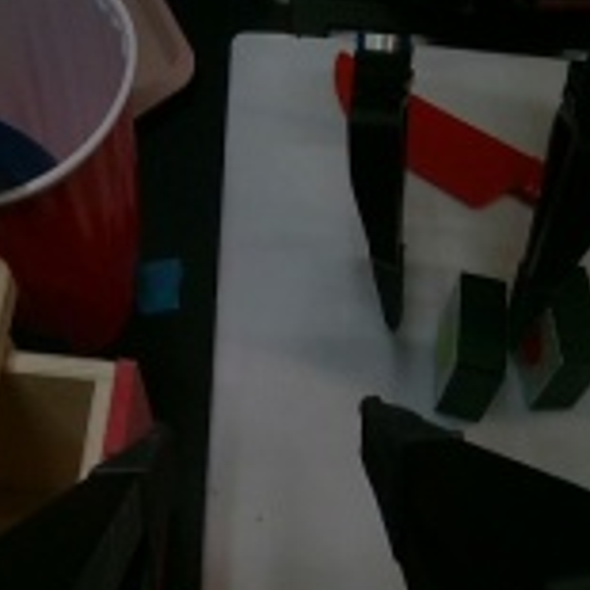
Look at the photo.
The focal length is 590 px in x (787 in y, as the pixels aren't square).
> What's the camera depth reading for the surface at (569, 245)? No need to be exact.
Approx. 21 cm
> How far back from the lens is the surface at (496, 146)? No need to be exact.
Approx. 30 cm
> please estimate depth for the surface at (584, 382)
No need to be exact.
Approx. 23 cm
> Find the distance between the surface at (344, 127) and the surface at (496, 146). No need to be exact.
Approx. 8 cm
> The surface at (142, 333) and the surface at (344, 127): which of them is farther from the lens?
The surface at (344, 127)
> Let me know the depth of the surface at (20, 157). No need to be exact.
Approx. 17 cm
